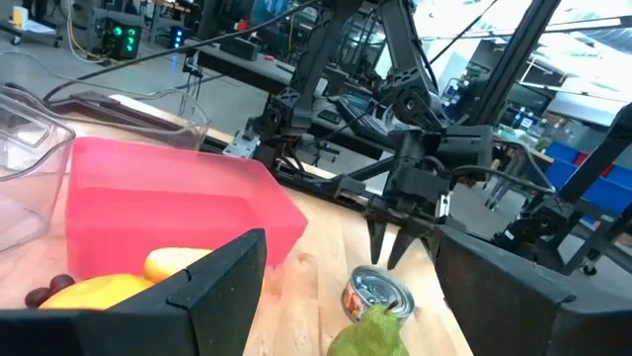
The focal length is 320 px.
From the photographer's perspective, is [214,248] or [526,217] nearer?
[214,248]

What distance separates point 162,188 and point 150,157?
1.99 inches

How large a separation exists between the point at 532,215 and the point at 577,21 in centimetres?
474.4

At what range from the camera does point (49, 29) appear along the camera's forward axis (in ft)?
11.191

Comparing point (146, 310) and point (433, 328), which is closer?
point (146, 310)

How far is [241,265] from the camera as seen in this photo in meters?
0.082

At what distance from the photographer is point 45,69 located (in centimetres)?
287.2

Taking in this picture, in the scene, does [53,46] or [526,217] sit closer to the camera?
[526,217]

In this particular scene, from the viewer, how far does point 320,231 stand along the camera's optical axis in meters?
0.538

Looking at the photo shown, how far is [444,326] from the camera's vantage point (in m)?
0.434

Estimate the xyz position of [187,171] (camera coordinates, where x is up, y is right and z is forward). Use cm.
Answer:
(1.5, -19.4, 47.2)

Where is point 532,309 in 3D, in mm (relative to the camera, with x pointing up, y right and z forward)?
(-25, 42, 63)

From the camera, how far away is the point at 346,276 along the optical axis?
0.453 meters

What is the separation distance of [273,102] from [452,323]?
46.9cm

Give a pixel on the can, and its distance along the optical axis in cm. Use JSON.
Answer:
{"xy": [378, 295], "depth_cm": 36.9}

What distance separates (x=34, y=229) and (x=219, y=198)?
22.9cm

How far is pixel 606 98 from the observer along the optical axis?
410.0 centimetres

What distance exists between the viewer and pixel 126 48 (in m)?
4.112
